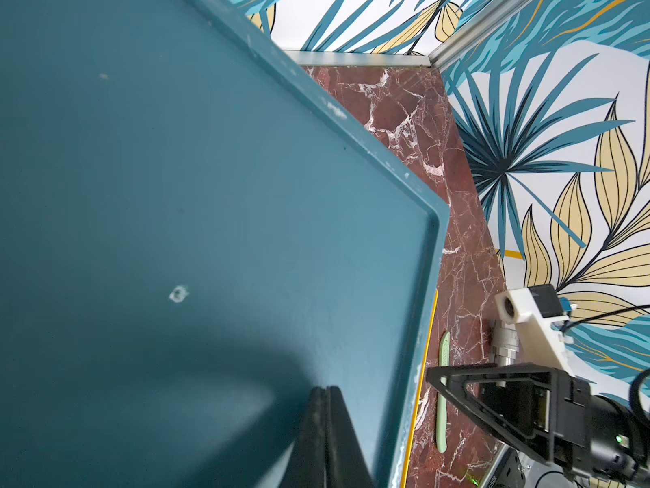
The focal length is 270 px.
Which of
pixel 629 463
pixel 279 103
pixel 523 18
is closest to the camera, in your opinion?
pixel 279 103

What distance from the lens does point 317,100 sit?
0.112m

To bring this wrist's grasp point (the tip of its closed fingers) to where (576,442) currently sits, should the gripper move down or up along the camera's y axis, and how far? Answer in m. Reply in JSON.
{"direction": "down", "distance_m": 0.088}

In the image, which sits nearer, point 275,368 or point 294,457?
point 294,457

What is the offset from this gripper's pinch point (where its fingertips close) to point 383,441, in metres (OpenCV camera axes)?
(0.023, 0.022, 0.012)

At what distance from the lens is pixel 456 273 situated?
0.529 metres

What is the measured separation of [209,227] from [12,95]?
0.178ft

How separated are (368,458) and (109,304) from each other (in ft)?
0.327

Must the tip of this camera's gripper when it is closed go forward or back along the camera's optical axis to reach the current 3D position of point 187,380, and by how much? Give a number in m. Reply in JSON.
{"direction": "back", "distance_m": 0.021}

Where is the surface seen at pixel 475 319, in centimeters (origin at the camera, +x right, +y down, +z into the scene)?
(29.9, 14.0, 54.3)

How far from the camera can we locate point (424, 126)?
536 millimetres

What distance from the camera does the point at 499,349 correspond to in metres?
0.533

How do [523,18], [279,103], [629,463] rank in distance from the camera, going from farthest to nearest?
[523,18], [629,463], [279,103]

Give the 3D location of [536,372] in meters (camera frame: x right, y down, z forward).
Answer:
(0.175, 0.099, 0.227)

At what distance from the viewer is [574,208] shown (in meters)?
0.524

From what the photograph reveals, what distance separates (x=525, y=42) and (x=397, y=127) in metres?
0.289

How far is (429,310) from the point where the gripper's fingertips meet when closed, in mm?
63

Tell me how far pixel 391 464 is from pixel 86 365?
0.106 meters

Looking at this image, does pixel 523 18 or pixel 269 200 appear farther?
pixel 523 18

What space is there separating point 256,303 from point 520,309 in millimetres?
288

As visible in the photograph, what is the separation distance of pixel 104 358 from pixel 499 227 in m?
0.744

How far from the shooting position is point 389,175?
0.130 metres

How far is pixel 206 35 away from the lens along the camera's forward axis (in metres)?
0.096

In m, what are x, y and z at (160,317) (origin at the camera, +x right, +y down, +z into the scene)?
(-0.045, 0.019, 0.074)

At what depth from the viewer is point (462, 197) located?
0.576m

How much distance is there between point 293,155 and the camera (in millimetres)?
107
